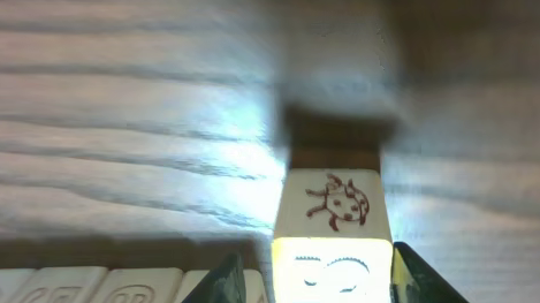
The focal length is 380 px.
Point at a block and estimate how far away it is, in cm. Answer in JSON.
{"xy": [332, 245], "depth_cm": 9.3}
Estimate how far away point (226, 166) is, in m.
0.119
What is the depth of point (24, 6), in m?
0.098
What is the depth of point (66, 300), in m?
0.134
